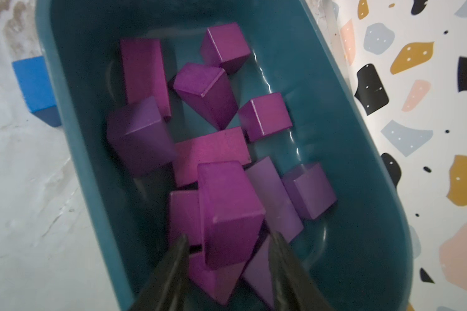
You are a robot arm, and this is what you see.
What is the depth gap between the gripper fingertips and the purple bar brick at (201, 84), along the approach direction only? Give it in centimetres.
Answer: 8.6
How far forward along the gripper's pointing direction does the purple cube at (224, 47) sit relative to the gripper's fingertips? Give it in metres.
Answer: 0.109
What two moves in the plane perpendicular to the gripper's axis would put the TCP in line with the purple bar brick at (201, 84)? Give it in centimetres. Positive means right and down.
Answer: [-2.2, -4.4]
